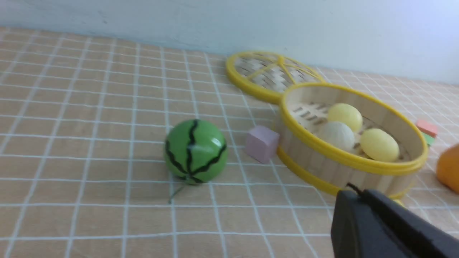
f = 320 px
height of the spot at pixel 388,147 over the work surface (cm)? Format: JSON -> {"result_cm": 4.9}
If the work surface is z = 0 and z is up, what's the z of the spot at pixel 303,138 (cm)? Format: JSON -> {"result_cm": 5.5}
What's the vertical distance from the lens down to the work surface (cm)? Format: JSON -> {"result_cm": 27.9}
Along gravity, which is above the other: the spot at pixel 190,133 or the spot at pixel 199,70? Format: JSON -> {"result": "spot at pixel 190,133"}
